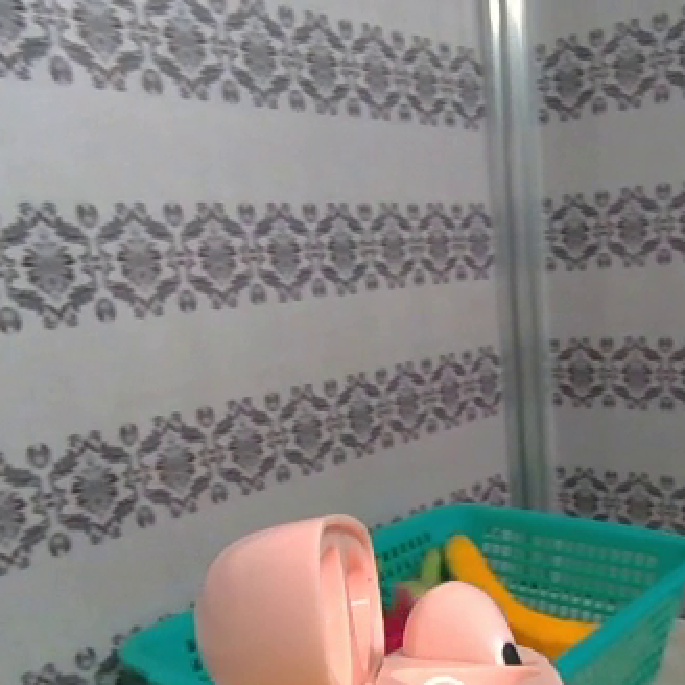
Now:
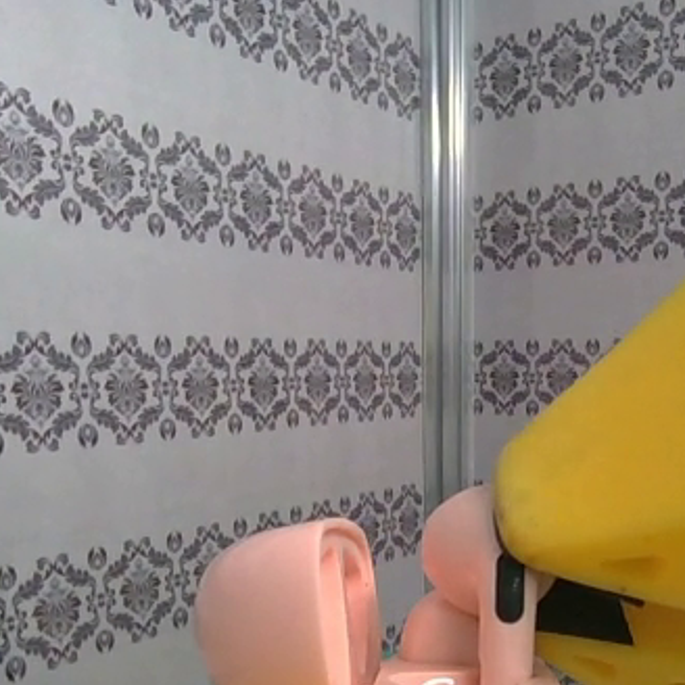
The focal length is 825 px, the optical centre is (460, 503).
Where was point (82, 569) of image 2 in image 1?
[193, 426]
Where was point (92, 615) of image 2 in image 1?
[206, 469]
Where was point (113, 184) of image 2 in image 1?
[188, 53]
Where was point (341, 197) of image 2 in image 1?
[403, 55]
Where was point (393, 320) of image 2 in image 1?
[461, 181]
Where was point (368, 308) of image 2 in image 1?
[436, 169]
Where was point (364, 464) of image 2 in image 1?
[442, 327]
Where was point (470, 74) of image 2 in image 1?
out of view
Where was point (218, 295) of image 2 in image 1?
[293, 161]
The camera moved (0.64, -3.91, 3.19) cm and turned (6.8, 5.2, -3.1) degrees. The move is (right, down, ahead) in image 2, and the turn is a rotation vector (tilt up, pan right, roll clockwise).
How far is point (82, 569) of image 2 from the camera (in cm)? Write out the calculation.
Same point in image 1: (193, 426)
Lens distortion: small
Without the rotation = (193, 426) rotated by (-6.8, -5.2, 3.1) degrees = (111, 506)
Disparity in y = 506 - 569 = -63 px
Pixels from centre = 506 - 503 = 3 px
Depth = (focal length * move down - pixels from centre * move ahead) / disparity = (825 * (-3.91) - 3 * 3.19) / (-63) = (-3225.75 - 9.57) / (-63) = -3235.32 / (-63) = 51.4 cm
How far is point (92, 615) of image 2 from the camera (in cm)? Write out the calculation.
Same point in image 1: (206, 469)
Lens distortion: small
Without the rotation = (206, 469) rotated by (-6.8, -5.2, 3.1) degrees = (121, 551)
Disparity in y = 551 - 615 = -64 px
Pixels from centre = 551 - 503 = 48 px
Depth = (focal length * move down - pixels from centre * move ahead) / disparity = (825 * (-3.91) - 48 * 3.19) / (-64) = (-3225.75 - 153.12) / (-64) = -3378.87 / (-64) = 52.8 cm
